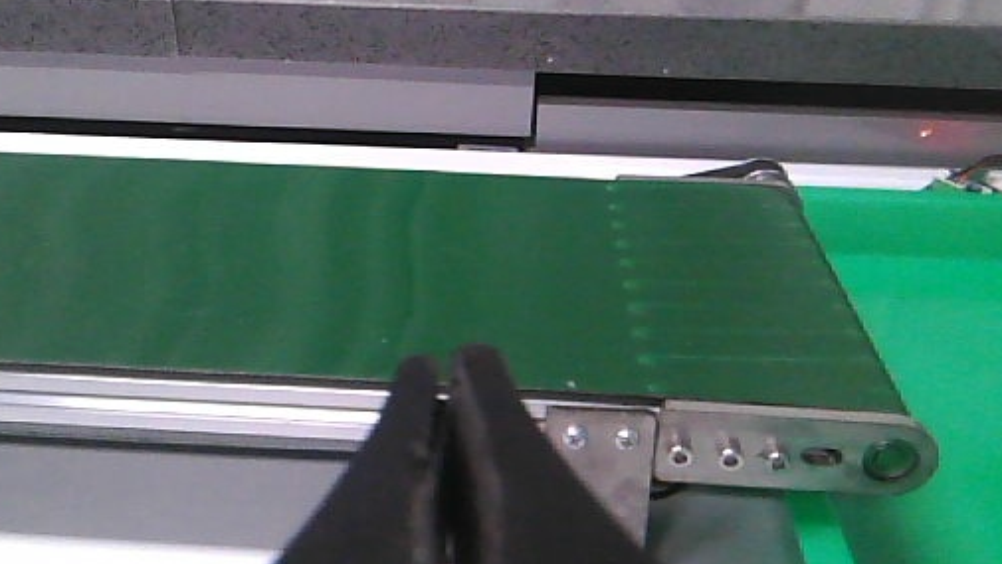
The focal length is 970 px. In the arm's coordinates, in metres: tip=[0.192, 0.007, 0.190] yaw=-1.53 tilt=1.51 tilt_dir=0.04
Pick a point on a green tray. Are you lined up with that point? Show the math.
Green tray: pixel (979, 382)
Going straight down, the gripper lands: below the picture
Error right in the picture ≈ 0.224 m
Error up in the picture ≈ 0.242 m
Picture right, in the arm's axes = (cos(yaw), sin(yaw)) = (cos(-1.53), sin(-1.53)) = (0.041, -0.999)
Picture up, in the arm's axes = (-sin(yaw), cos(yaw)) = (0.999, 0.041)
Move = error right × picture right + error up × picture up = 0.224 × (0.041, -0.999) + 0.242 × (0.999, 0.041) = (0.251, -0.214) m
Target = tip + move = (0.192, 0.007) + (0.251, -0.214) = (0.443, -0.207) m
Length of the move = √(0.251² + (-0.214)²) = 0.330 m
Lined up (within 0.02 m)? 0.330 ≥ 0.02, so no
